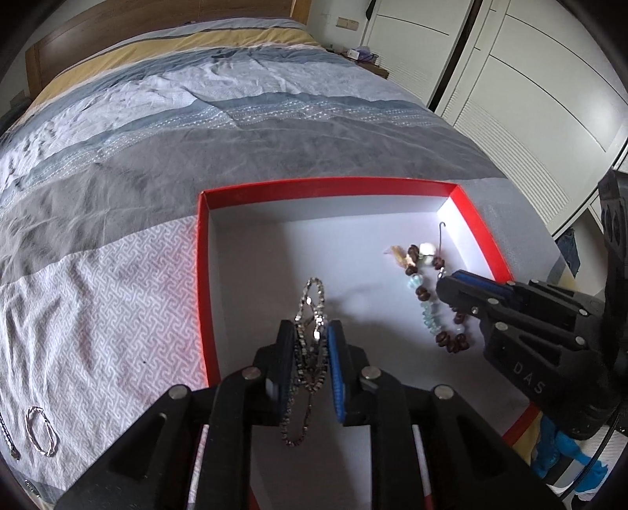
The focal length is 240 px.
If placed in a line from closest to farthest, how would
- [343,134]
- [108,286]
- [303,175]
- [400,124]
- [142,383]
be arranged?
[142,383]
[108,286]
[303,175]
[343,134]
[400,124]

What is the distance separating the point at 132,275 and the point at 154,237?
32mm

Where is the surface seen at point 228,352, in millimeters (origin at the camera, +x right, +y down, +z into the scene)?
(-43, 47, 116)

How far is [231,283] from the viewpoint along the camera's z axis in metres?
0.14

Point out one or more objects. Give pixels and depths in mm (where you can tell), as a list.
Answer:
- silver bangle (39, 431)
- red box (200, 274): 100 mm
- silver chain (311, 297)
- bedside table (369, 65): 1105 mm

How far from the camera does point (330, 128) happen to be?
26.0 cm

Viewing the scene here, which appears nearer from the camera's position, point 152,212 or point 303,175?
point 152,212

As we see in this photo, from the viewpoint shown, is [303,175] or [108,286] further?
[303,175]

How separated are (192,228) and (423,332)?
174 mm

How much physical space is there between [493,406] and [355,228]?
0.18 m

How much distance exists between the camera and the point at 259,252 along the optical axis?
151 millimetres

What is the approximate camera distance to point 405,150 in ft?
0.85

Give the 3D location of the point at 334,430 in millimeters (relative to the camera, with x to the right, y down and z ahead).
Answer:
(13, 90, 108)

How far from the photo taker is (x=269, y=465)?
91 millimetres

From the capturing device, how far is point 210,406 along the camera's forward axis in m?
0.06

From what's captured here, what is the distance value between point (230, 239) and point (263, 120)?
190 millimetres

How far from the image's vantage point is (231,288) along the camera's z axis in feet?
0.45

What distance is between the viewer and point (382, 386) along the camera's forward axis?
0.07 metres
